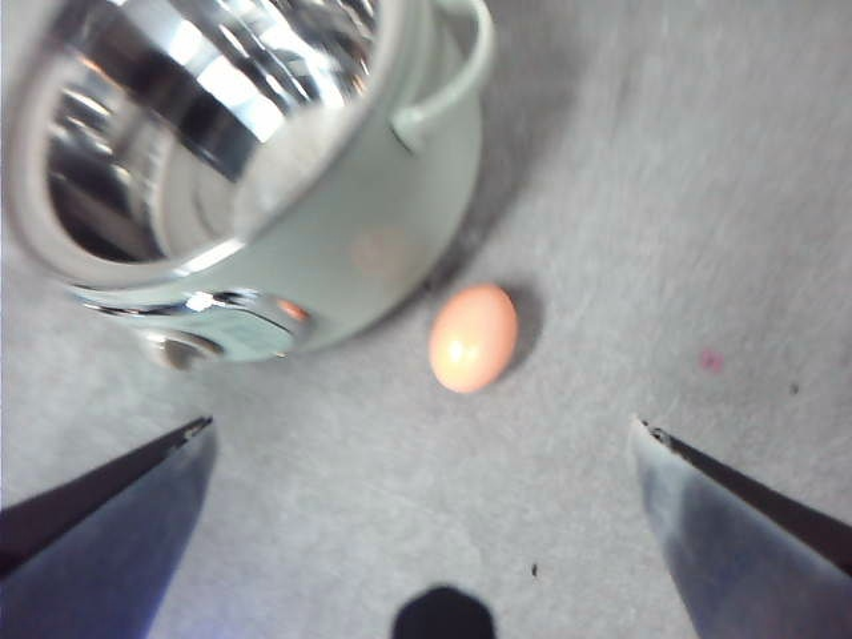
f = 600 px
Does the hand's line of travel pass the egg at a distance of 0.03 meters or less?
No

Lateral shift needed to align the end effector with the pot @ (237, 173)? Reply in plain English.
Close to 0.134 meters to the left.

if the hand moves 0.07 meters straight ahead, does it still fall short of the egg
Yes

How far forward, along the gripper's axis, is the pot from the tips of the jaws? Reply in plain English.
Roughly 0.301 meters.

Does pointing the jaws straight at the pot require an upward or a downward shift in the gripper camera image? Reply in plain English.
Up, toward the pot.

